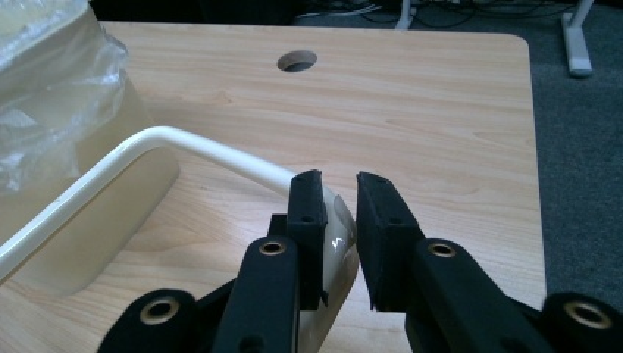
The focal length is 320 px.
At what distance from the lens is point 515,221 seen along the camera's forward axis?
0.22 meters

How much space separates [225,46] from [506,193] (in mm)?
390

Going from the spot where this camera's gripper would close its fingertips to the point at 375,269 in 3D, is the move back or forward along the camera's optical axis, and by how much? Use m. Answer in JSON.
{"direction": "back", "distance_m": 0.033}

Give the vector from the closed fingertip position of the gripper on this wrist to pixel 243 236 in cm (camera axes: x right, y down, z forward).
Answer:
(-6.0, 3.9, 13.0)

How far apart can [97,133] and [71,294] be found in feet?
0.40

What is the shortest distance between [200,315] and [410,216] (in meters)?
0.05

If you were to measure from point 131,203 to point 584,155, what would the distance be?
1.28 m

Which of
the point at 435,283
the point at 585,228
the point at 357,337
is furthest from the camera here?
the point at 585,228

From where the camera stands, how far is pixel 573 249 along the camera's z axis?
2.772 feet

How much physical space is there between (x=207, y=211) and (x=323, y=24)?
181.7cm

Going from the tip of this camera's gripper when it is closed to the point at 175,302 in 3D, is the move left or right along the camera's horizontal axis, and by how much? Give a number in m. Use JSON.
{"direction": "left", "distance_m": 0.034}

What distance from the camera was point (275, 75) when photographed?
37.8 cm

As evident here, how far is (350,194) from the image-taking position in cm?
25.2

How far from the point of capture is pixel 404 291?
7.8 cm

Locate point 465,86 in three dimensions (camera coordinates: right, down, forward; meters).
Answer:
(0.154, -0.090, 0.317)

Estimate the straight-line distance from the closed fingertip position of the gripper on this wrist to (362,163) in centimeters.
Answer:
16.3

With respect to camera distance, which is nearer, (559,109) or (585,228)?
(585,228)

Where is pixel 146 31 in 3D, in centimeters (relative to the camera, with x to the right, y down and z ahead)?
(-27.1, -23.7, 52.1)

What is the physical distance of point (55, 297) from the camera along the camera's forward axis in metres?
0.23

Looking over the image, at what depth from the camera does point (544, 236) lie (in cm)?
87.7

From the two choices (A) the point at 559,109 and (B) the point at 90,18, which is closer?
(B) the point at 90,18

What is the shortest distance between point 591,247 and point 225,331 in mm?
1109

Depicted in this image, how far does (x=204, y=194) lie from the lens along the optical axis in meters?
0.28

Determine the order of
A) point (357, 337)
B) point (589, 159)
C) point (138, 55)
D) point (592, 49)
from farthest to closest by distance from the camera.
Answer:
point (592, 49)
point (589, 159)
point (138, 55)
point (357, 337)

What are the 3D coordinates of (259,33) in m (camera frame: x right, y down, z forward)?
(-0.074, -0.205, 0.457)

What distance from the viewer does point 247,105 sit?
1.145 feet

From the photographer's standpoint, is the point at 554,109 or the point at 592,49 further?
the point at 592,49
